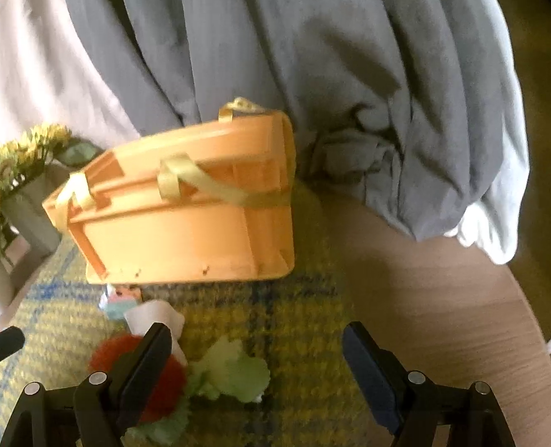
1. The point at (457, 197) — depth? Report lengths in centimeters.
26.0cm.
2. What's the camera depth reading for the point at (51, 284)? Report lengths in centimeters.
30.1cm.
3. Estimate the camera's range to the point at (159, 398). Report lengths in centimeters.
12.7cm.
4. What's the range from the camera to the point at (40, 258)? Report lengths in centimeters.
38.3cm.
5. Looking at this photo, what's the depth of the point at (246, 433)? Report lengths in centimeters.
14.3cm.
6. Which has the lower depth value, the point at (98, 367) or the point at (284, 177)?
The point at (98, 367).
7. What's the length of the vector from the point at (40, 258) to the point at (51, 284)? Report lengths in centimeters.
16.1cm.
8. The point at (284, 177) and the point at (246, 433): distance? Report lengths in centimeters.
20.9cm.
